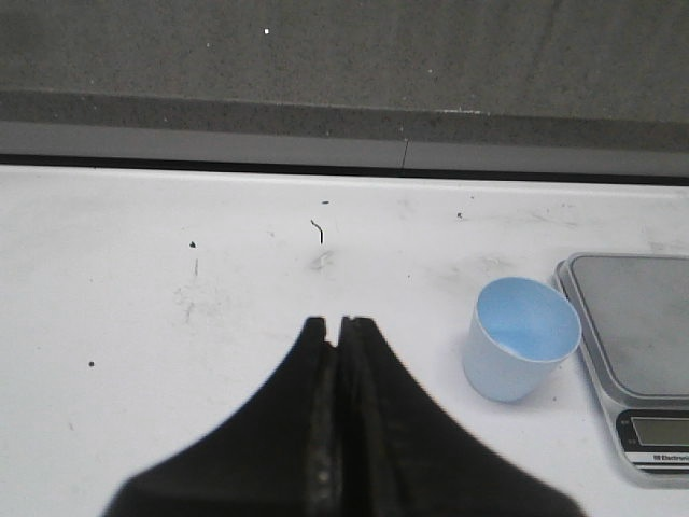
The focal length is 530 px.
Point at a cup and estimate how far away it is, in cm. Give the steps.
Position in the image: (520, 337)
Opposite edges: (467, 379), (557, 292)
Size in pixels = √((557 − 467)² + (379 − 292)²) = 125 px
Real size ≈ 10.0 cm
Distance from the camera = focal length × real size / size in pixels = 530 × 10.0 / 125 = 42.4 cm
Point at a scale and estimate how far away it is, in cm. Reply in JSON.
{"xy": [634, 344], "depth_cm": 43.1}
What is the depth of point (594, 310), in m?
0.45
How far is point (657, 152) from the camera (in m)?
0.60
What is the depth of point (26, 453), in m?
0.38
